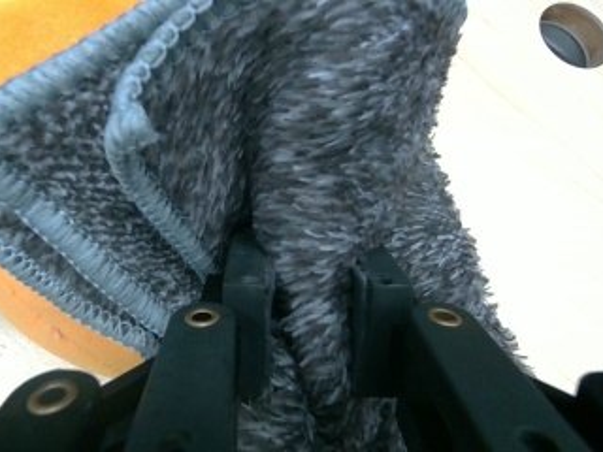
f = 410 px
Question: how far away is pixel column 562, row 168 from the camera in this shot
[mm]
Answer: 249

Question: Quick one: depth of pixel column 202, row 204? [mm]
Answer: 84

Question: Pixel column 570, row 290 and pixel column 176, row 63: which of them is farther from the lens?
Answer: pixel column 570, row 290

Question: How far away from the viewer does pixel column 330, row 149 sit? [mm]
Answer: 82

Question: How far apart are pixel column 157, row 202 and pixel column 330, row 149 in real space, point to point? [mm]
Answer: 35

